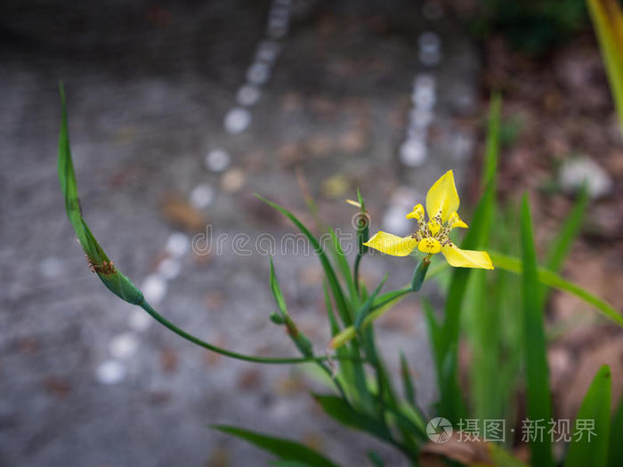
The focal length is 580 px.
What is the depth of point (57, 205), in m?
0.760
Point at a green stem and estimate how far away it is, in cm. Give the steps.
Position in the image: (225, 351)
Edge pixels: (138, 303), (359, 358)
Span in pixels = sqrt((359 - 138)^2 + (358 - 303)^2) = 228 px
Physical span: about 9.7 cm
Depth = focal length * physical span / span in pixels = 580 * 9.7 / 228 = 24.7 cm
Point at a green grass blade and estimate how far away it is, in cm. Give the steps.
Position in the image: (323, 261)
Edge pixels: (256, 194), (351, 323)
Span in pixels = sqrt((351 - 256)^2 + (323 - 194)^2) = 160 px
Physical span: about 8.1 cm
Depth = focal length * physical span / span in pixels = 580 * 8.1 / 160 = 29.4 cm
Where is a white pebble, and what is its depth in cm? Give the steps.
Position in the image: (584, 175)
Edge pixels: (560, 169), (612, 185)
Span in pixels = sqrt((612 - 560)^2 + (185 - 169)^2) = 54 px
Physical span: about 6.8 cm
Depth = focal length * physical span / span in pixels = 580 * 6.8 / 54 = 73.0 cm
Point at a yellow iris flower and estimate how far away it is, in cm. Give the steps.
Position in the image: (434, 229)
Edge pixels: (363, 244), (466, 227)
Span in pixels = sqrt((466 - 363)^2 + (244 - 227)^2) = 104 px
Physical span: about 4.7 cm
Depth = focal length * physical span / span in pixels = 580 * 4.7 / 104 = 26.2 cm
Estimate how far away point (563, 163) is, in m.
0.736
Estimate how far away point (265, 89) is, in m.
0.904
